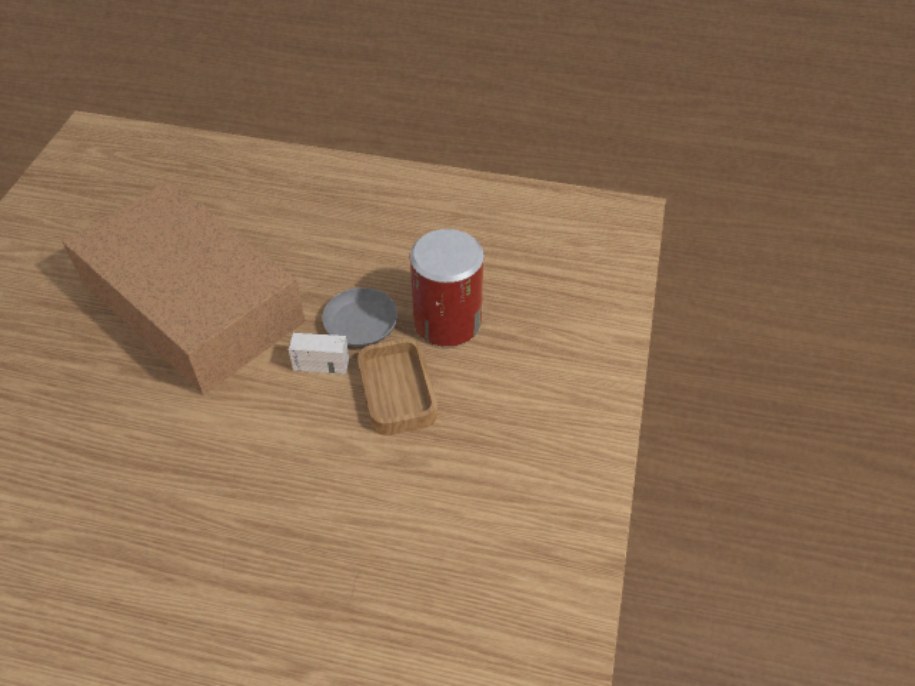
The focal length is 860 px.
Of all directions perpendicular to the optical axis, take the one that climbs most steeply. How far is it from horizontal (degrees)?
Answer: 39
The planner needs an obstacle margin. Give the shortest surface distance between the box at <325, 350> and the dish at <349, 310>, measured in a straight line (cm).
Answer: 0.7
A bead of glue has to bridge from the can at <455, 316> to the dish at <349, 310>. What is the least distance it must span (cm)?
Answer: 1.7
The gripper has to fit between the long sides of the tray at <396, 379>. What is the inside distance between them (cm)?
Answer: 5.6
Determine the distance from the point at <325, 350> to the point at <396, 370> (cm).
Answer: 7.8
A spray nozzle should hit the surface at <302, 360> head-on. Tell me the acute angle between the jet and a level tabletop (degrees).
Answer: 0
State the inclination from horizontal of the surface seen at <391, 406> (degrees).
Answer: 0
